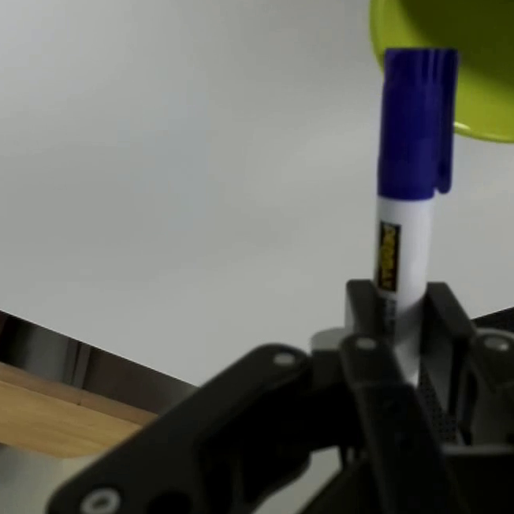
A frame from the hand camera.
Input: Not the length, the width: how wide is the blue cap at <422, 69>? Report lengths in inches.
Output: 0.7 in.
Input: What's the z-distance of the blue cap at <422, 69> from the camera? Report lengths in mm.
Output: 138 mm.
